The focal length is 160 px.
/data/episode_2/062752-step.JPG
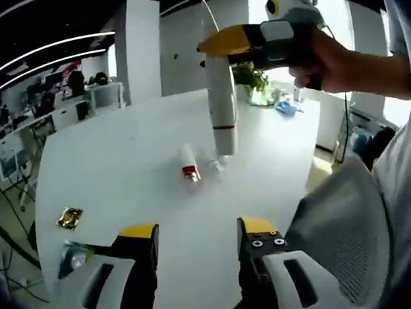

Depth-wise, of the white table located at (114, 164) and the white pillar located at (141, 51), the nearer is the white table.
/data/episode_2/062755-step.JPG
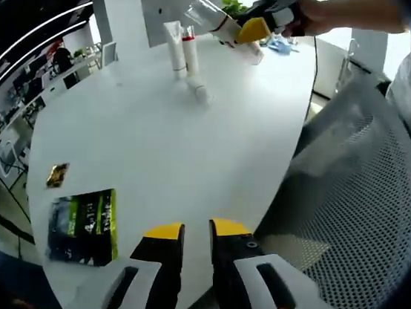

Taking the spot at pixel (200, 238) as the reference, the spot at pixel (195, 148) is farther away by 0.09 m.
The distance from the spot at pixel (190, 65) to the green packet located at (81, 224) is 0.49 m.
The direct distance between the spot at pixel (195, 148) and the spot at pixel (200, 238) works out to 0.14 m.
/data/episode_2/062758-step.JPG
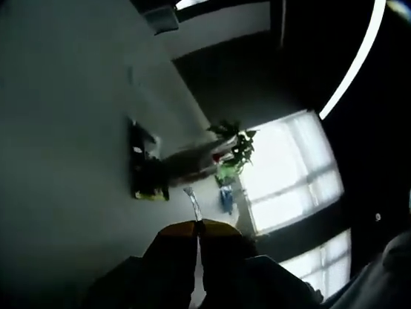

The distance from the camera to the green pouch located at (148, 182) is 0.28 m.
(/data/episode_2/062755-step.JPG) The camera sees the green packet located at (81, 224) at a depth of 0.16 m.
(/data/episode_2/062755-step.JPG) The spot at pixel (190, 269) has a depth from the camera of 0.14 m.
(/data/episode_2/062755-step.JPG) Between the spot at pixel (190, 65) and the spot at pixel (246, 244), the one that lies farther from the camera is the spot at pixel (190, 65).
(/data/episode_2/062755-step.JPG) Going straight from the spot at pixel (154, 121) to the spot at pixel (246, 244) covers 0.29 m.
